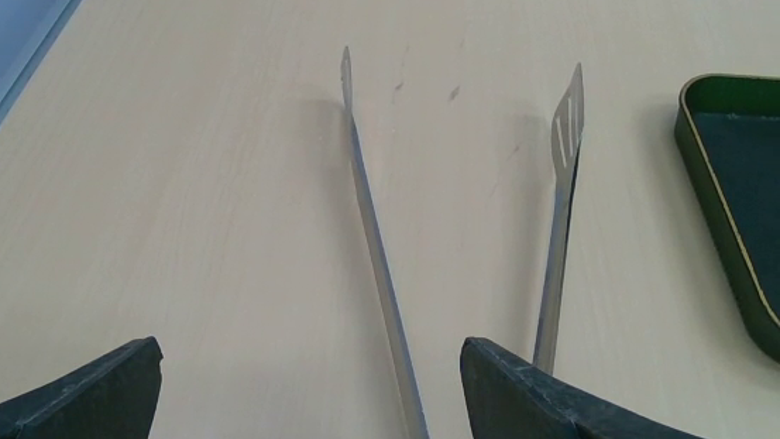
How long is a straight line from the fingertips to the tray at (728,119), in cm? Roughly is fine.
The tray is located 32 cm from the end effector's fingertips.
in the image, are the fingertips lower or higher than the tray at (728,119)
The fingertips are lower in the image.
